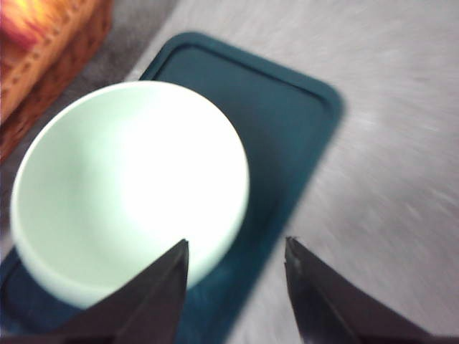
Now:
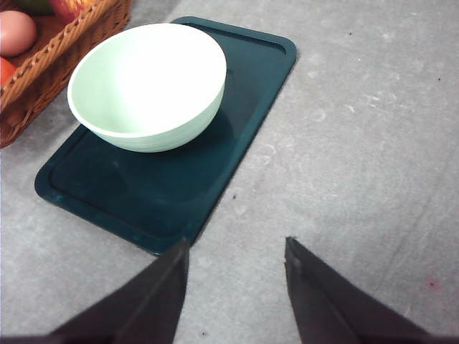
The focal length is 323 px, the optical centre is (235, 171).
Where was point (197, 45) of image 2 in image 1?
[205, 125]
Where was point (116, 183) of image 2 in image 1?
hidden
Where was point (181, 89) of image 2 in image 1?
[179, 172]
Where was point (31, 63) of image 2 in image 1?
out of view
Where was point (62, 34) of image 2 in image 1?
[1, 94]
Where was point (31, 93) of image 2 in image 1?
out of view
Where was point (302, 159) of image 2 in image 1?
hidden
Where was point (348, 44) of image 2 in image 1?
[420, 99]
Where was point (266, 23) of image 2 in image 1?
[304, 49]
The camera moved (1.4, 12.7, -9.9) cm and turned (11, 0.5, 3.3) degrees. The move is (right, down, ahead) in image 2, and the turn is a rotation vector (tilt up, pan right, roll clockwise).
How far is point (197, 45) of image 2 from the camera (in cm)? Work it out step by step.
Match in image 1: (205, 125)
Lens distortion: small
Without the rotation = (205, 125) rotated by (-11, -0.5, -3.3) degrees = (202, 189)
Parallax in y = 189 - 45 = 144 px
Pixels from centre = 189 - 171 = 18 px
Depth = (focal length * move down - pixels from centre * move ahead) / parallax = (323 * 12.7 - 18 * (-9.9)) / 144 = (4102.1 - (-178.2)) / 144 = 4280.3 / 144 = 29.7 cm
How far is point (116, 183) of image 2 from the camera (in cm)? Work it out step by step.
Match in image 1: hidden, so can't triangulate
Depth ≈ 29.0 cm
